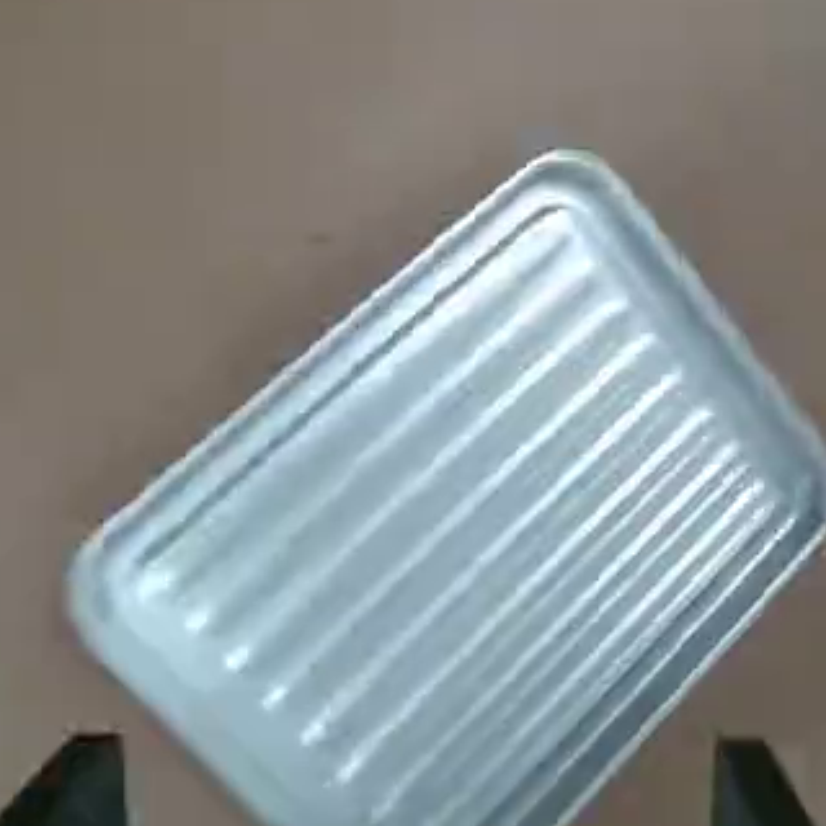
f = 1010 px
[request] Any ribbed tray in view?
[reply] yes
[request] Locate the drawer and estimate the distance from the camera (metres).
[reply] I can't see the drawer here.
